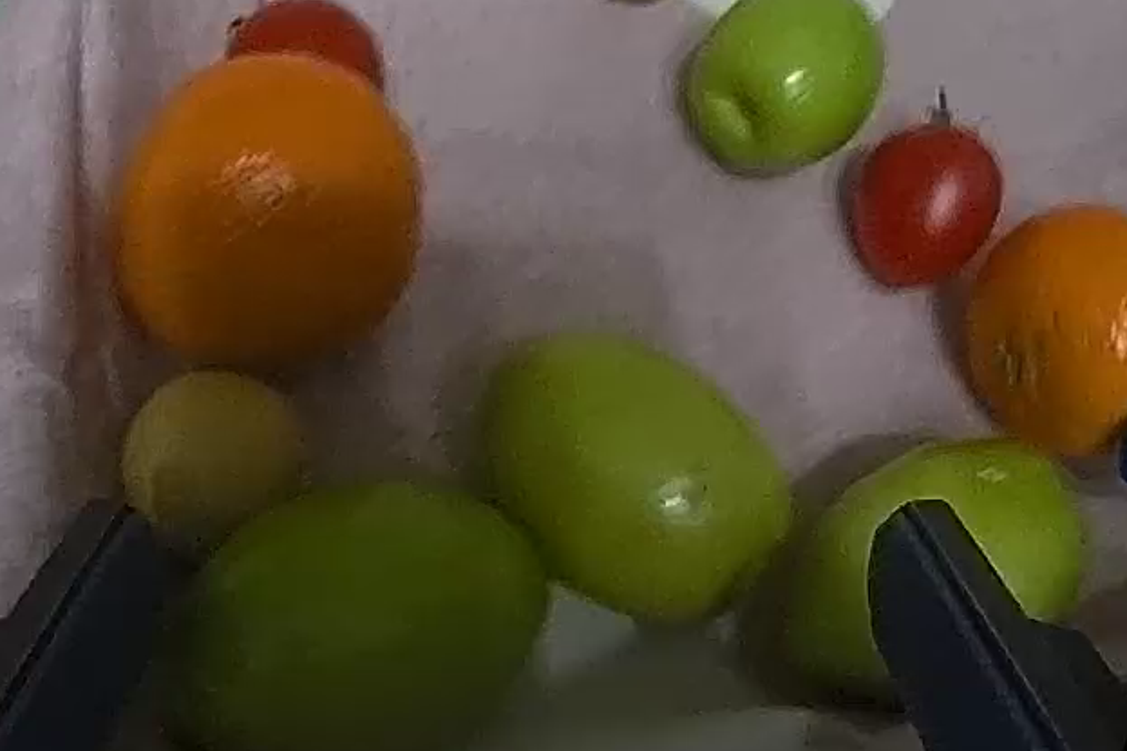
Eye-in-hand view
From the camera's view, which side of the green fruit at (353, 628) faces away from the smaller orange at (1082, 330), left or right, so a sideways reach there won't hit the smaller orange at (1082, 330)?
left
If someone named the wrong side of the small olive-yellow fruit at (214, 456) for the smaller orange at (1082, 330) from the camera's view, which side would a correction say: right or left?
right
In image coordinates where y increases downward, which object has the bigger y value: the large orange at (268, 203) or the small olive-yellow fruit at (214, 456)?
the small olive-yellow fruit
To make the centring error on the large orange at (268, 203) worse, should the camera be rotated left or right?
right
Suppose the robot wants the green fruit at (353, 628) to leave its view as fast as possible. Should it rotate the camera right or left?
right
